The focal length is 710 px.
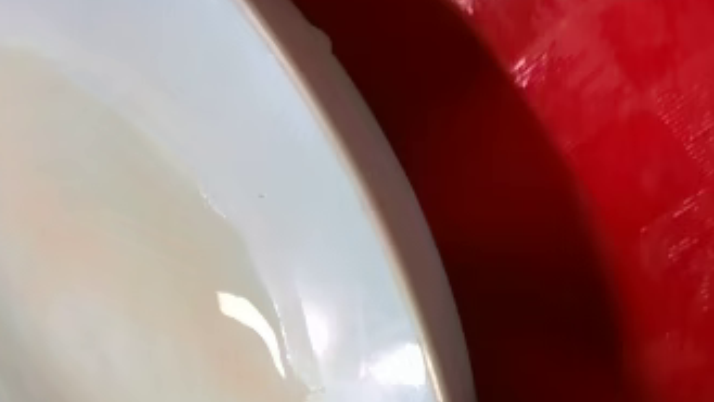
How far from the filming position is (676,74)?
0.07 meters

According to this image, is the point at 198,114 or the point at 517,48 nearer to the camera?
the point at 517,48

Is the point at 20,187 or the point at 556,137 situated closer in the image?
the point at 556,137

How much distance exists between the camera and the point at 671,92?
0.239 ft

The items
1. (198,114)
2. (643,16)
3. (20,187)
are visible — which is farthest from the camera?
(20,187)

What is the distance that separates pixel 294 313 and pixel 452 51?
0.05 m

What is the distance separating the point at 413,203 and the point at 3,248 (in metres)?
0.10

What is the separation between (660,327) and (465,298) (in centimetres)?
2.7

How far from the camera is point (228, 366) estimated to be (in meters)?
0.13

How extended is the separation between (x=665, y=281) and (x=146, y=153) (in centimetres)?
8.6

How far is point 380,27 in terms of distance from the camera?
9.2cm

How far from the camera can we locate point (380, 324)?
0.342ft

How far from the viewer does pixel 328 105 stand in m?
0.09

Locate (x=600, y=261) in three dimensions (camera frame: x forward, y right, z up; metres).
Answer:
(0.084, 0.030, -0.008)

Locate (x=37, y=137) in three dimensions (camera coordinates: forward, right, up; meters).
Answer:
(0.141, -0.058, 0.012)

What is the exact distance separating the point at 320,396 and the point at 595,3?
7.6 centimetres

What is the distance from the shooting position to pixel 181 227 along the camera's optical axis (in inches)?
4.93

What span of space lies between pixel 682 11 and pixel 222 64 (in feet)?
0.21

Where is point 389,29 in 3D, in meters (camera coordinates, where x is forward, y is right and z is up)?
(0.091, 0.004, 0.022)

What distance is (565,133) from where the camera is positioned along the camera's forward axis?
8.1cm

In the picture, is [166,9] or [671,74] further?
[166,9]

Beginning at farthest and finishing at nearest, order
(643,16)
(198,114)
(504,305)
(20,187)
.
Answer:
(20,187) → (198,114) → (504,305) → (643,16)

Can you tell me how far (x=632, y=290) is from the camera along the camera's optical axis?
8.2 cm
